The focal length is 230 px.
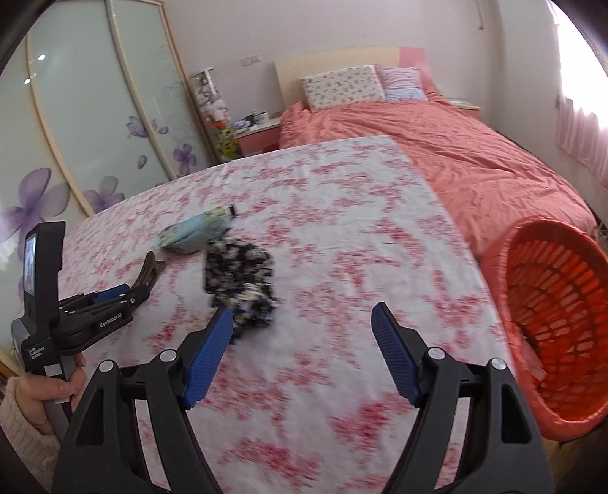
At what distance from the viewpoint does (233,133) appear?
1.97m

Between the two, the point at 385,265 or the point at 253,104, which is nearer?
the point at 385,265

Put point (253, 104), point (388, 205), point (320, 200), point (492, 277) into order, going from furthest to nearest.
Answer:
point (253, 104) → point (320, 200) → point (388, 205) → point (492, 277)

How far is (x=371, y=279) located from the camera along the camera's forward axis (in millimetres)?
190

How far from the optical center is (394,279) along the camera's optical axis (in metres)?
0.18

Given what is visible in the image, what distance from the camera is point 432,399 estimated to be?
49mm

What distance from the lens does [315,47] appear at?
156.8cm

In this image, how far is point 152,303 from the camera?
22.2cm

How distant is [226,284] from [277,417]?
0.333ft

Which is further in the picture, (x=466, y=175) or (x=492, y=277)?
(x=466, y=175)

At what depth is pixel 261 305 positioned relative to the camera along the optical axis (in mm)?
158

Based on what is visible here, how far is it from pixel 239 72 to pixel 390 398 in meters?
2.46

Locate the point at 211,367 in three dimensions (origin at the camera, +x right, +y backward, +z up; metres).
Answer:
(-0.037, -0.082, -0.049)

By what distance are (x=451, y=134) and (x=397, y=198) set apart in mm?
1194

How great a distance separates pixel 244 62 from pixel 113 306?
2.36 meters

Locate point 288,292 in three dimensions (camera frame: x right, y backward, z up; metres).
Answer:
(-0.013, -0.199, -0.039)

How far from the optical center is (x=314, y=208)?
0.28 m
